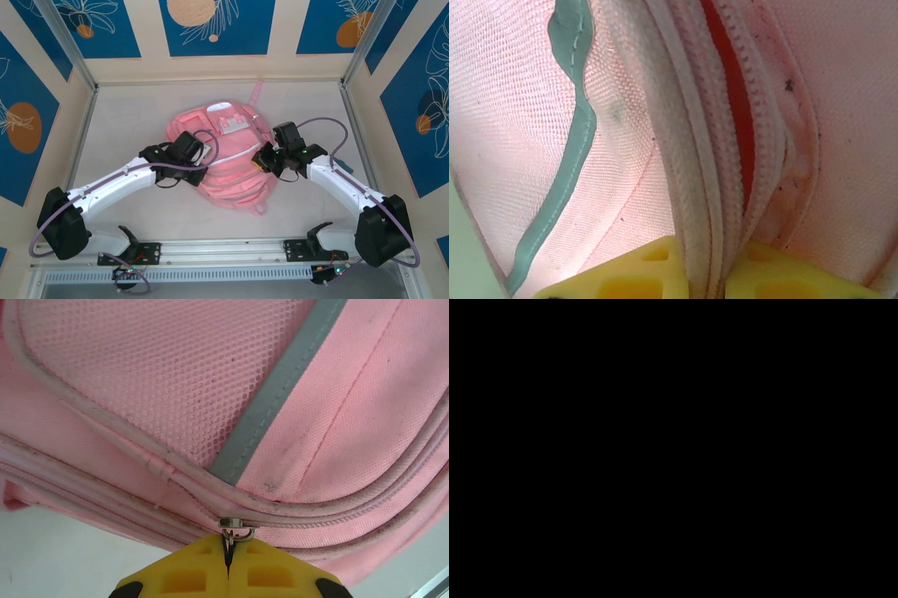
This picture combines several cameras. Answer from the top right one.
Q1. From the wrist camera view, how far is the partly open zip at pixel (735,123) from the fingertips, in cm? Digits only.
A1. 3.9

